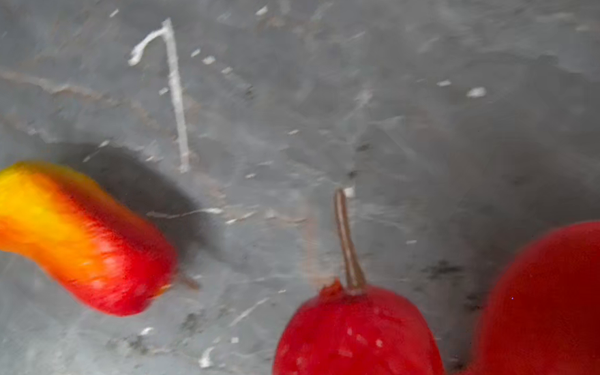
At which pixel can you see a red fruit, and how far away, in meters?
(357, 362), 0.075 meters

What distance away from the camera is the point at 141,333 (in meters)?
0.214

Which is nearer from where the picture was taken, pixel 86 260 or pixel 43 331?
pixel 86 260

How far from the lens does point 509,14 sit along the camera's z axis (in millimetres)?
215

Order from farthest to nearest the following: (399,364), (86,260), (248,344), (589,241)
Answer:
(248,344) > (86,260) > (589,241) > (399,364)

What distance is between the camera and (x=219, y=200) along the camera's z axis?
21.7 cm

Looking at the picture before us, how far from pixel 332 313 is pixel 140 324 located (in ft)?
0.513

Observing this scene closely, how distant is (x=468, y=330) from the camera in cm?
20.2

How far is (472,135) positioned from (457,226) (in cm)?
4.2

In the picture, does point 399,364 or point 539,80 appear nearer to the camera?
point 399,364

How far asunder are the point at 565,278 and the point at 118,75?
21.1 centimetres

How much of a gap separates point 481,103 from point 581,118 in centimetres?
5.1

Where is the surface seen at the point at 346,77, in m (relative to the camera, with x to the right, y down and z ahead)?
(0.023, -0.050, 0.219)

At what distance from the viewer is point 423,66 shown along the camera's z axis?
21.6 centimetres

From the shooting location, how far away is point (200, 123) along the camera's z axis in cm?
22.2

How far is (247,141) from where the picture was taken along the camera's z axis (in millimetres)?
219

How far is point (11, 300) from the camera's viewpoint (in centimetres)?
22.1

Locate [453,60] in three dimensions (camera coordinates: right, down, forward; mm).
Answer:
(76, -59, 215)
